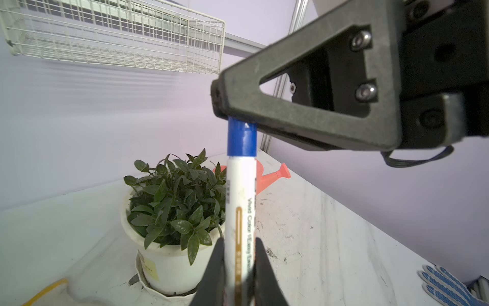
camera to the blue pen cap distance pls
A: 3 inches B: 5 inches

A

